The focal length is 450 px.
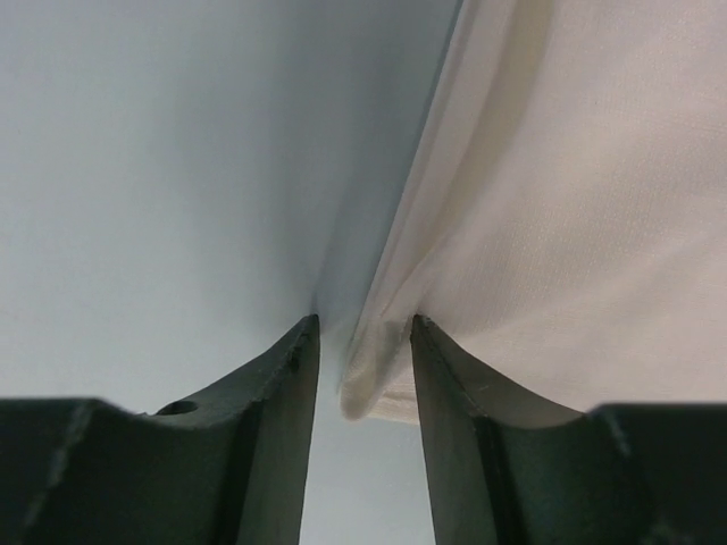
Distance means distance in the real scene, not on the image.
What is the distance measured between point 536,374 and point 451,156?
0.293 feet

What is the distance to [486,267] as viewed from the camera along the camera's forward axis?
0.473 ft

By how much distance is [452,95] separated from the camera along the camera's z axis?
0.396 ft

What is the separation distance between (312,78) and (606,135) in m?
0.085

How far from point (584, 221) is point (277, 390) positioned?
107 millimetres

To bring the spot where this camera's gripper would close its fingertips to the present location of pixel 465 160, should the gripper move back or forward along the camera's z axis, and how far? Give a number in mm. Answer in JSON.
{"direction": "back", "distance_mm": 21}

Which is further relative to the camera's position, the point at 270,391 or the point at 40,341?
the point at 40,341

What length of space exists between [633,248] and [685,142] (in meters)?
0.034

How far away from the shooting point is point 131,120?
120mm

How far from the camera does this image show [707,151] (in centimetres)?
13.0

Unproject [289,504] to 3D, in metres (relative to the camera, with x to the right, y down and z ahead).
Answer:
(-0.017, 0.049, 0.095)

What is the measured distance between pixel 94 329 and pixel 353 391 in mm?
92

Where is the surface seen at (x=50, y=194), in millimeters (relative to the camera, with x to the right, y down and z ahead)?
(-93, -24, 128)

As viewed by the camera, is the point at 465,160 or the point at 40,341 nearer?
the point at 465,160

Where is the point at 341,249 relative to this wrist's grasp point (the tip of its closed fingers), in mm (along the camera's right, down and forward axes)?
(-7, -25, -9)

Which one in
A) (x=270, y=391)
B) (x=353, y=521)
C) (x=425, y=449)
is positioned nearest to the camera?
(x=270, y=391)

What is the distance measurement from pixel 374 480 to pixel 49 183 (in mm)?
160

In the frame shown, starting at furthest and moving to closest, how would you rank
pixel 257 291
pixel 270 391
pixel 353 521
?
1. pixel 353 521
2. pixel 257 291
3. pixel 270 391

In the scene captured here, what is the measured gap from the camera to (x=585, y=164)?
13.0 centimetres

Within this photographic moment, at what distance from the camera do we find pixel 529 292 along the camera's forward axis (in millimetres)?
149

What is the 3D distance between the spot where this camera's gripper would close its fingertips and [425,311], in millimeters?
21

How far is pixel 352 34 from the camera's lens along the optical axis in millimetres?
114

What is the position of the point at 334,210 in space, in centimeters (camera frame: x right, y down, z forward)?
(-1.0, -2.0, 13.5)

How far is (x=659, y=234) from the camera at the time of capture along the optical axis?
0.465 feet

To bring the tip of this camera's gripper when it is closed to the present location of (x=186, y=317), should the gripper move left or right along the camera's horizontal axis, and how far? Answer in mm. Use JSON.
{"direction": "left", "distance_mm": 60}

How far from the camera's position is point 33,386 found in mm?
158

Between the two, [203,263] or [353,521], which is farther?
[353,521]
